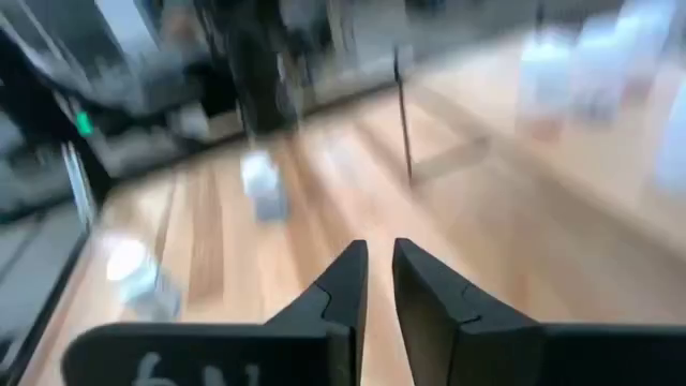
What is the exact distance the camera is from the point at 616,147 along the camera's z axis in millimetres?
461

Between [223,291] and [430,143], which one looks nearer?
[223,291]

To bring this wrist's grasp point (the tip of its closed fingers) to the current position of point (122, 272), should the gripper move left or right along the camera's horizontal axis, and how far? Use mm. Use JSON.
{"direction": "left", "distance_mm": 241}

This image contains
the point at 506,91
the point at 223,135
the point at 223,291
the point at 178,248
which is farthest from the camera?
the point at 223,135

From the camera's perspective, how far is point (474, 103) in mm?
654

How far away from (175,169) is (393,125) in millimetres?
453

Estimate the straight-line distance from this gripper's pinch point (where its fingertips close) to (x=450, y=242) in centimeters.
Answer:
30.4

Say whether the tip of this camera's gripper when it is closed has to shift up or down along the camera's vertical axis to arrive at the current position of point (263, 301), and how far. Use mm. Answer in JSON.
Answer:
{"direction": "down", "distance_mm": 99}

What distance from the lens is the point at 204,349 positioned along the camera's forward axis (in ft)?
0.11

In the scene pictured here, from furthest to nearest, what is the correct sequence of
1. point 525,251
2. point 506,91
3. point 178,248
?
point 506,91 > point 178,248 > point 525,251

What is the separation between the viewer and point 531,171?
1.511 ft

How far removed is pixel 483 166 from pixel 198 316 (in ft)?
1.36

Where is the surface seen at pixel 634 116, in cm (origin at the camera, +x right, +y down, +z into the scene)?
(42.3, -11.7, 50.8)

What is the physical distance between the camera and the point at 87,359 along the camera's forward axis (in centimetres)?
3.5

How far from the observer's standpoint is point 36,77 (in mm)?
625

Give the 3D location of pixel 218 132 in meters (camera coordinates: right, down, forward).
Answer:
(-0.284, -0.137, 0.755)

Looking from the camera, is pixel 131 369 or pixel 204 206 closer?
pixel 131 369

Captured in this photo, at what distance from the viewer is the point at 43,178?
2.454ft

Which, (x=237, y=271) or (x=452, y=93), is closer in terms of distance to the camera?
(x=237, y=271)

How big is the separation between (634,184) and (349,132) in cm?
44.0

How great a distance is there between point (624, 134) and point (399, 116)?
1.160 ft

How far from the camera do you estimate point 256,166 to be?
1.533 ft

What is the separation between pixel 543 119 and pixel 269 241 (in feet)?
1.53

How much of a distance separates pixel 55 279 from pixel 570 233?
26.94 inches

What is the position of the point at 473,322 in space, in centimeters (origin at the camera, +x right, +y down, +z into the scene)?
(2.1, 2.1, 5.8)

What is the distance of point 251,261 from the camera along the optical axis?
1.445 ft

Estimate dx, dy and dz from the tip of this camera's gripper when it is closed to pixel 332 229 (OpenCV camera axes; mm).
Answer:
(-31, 27, 344)
